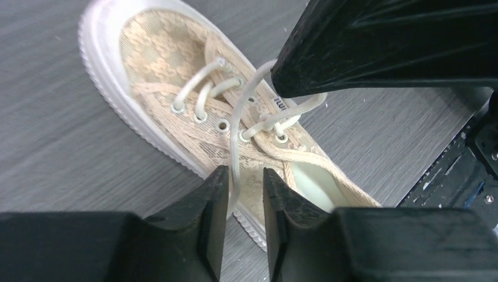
State whether the shoe at [173, 76] appears left or right of the gripper.
A: right
B: left

B

How far forward along the gripper's pointing direction does the shoe at [173, 76] sit relative to the gripper's fingertips?
A: 6.7 cm
B: 11.0 cm

A

